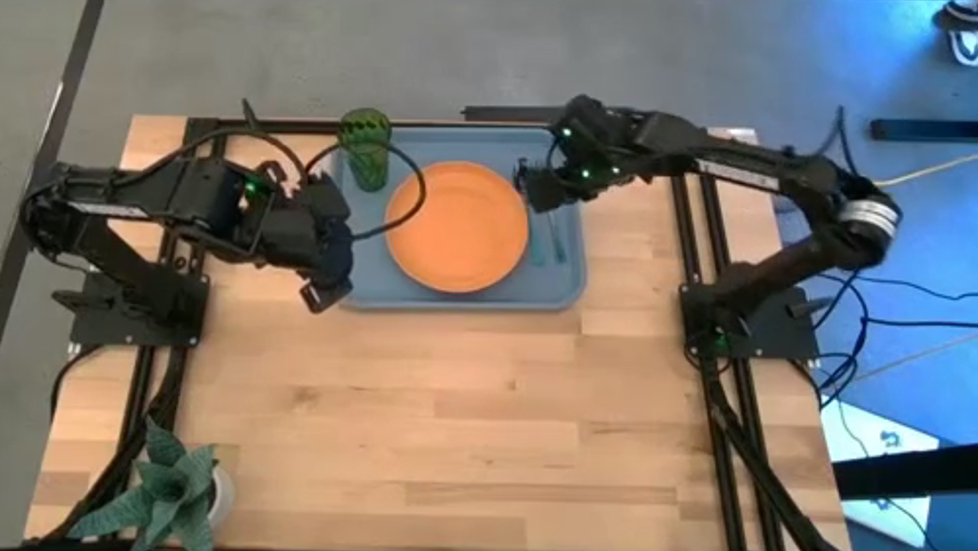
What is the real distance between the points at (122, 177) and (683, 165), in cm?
62.9
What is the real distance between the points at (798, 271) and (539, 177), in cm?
35.7
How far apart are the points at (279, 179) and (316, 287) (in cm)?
13.1
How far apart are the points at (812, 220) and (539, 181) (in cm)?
35.0
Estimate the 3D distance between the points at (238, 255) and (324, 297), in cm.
14.4
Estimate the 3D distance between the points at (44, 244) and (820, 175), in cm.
84.2
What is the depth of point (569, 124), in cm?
83.4
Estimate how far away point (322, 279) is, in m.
0.69
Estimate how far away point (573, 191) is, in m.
0.94
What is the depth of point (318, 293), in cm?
69.0
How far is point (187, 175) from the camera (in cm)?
54.7
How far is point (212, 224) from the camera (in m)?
0.54
